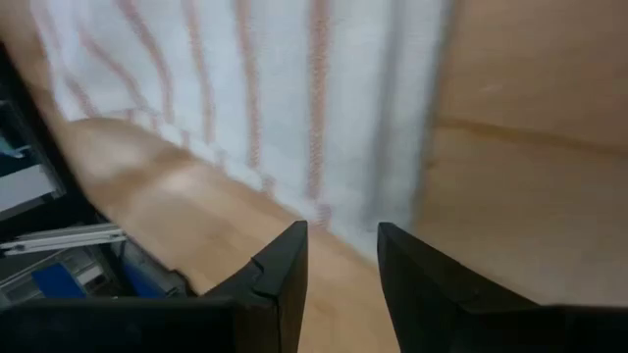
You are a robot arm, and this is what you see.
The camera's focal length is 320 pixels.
TCP approach offset of the striped cloth located at (282, 84):
2.4 cm.
finger alignment to the striped cloth located at (282, 84):
Left: 2.2 cm, up: 4.7 cm.
